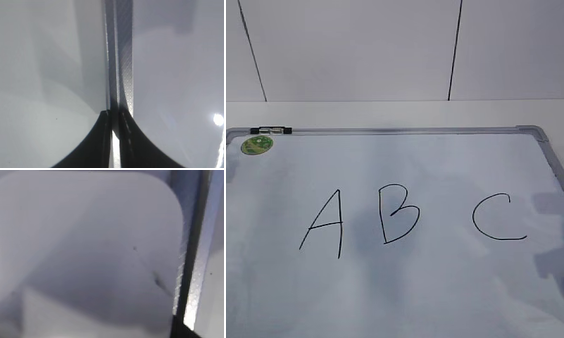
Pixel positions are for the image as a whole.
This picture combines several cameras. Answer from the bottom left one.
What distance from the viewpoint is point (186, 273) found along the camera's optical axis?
0.419 feet

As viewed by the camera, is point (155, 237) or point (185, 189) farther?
point (185, 189)

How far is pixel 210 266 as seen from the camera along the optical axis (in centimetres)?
14.0

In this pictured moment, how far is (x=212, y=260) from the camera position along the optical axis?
0.454 feet

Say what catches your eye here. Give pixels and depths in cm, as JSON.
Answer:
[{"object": "white eraser", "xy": [82, 286], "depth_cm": 9.6}]

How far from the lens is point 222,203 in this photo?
12.8 centimetres

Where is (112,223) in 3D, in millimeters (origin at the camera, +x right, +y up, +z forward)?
(0, 9, 92)

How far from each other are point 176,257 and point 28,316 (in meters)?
0.051

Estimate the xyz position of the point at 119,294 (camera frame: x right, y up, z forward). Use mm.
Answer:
(2, -13, 97)

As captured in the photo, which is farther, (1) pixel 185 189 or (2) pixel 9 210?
(1) pixel 185 189

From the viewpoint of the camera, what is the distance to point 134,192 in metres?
0.091

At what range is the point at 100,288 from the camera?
0.315 feet

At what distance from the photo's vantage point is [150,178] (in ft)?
0.297

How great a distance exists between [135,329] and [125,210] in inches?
1.54

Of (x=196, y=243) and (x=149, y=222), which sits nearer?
(x=149, y=222)

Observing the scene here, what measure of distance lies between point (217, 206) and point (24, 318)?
0.265ft

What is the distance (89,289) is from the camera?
0.314 ft
